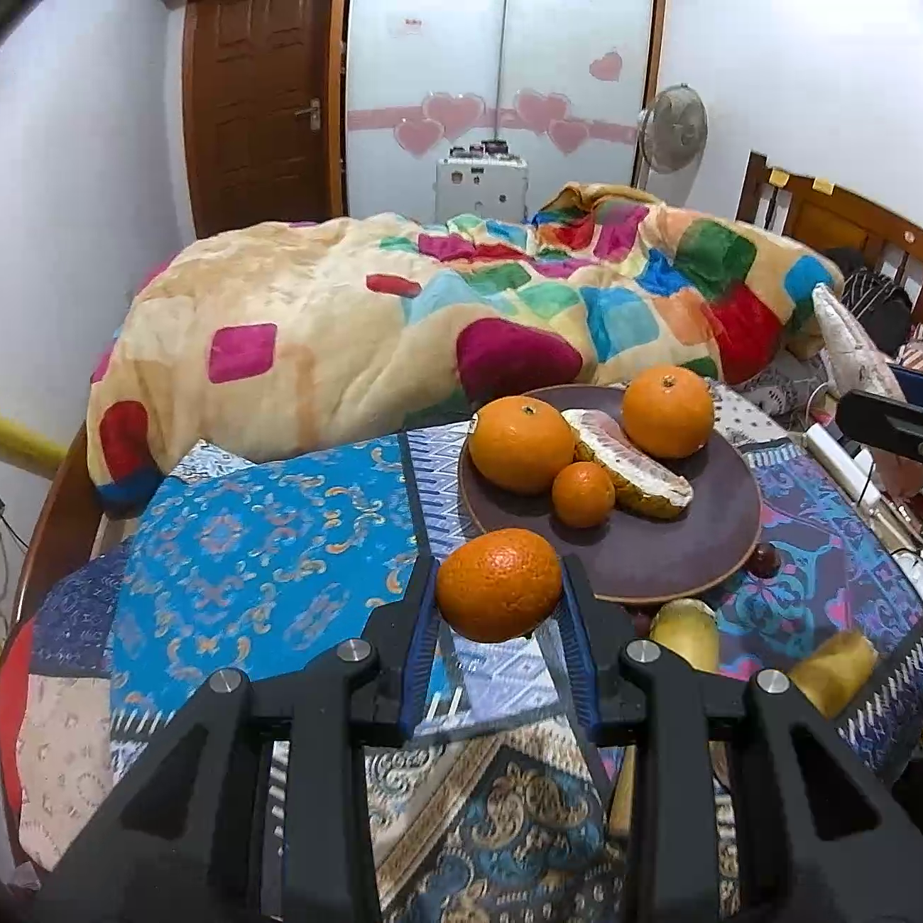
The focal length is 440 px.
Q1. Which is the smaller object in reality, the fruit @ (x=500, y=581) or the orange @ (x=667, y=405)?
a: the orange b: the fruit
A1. b

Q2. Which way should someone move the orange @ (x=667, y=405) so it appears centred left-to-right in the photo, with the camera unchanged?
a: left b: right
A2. a

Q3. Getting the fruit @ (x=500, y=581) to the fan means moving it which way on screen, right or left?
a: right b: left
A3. a

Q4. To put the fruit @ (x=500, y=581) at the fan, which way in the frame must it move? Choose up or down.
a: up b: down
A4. a

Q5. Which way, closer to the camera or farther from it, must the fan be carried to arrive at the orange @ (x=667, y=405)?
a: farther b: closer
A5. b

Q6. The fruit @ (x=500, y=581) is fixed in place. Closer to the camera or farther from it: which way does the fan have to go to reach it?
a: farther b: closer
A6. b

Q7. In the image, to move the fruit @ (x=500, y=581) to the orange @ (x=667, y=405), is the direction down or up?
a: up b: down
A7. a

